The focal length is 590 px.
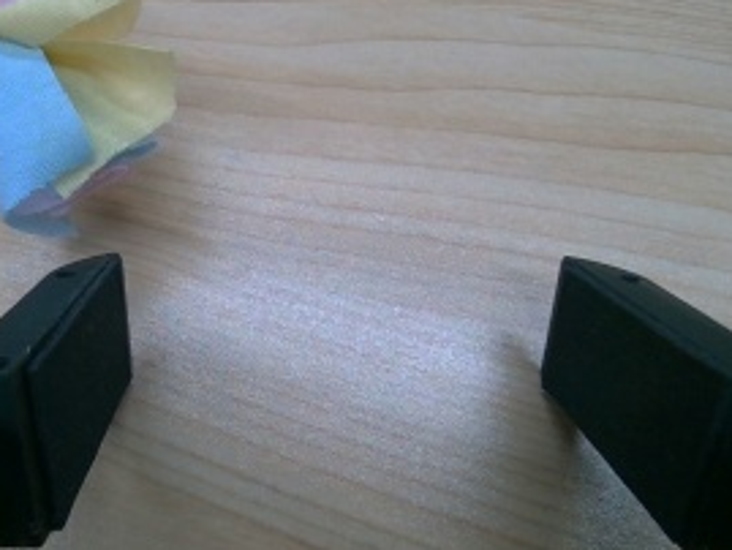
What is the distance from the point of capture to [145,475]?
91 mm

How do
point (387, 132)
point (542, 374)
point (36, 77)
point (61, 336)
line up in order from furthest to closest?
point (387, 132)
point (542, 374)
point (36, 77)
point (61, 336)

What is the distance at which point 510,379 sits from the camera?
106mm

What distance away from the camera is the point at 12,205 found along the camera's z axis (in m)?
0.081

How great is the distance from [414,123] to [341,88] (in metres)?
0.019

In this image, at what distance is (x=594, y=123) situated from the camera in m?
0.137

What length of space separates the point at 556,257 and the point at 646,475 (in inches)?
2.04

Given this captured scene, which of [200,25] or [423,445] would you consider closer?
[423,445]

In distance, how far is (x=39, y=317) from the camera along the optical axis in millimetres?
64

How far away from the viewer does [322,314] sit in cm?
10.8

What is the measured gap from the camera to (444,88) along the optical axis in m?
0.137

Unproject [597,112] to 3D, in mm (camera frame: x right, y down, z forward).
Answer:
(51, -36, 139)

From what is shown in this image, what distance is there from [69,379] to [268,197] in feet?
0.203

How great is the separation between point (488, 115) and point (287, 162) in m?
0.046

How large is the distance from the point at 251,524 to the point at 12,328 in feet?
0.158

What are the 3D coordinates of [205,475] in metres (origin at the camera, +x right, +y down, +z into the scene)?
(-0.026, 0.032, 0.092)

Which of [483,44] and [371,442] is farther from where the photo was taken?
[483,44]

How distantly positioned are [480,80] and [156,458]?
0.106m

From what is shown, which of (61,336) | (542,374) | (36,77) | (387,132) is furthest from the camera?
(387,132)

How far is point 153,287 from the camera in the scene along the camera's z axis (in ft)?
0.348

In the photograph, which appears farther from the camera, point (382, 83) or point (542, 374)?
point (382, 83)

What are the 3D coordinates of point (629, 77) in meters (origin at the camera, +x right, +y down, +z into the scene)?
(0.060, -0.046, 0.145)

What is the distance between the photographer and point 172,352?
10.1 cm
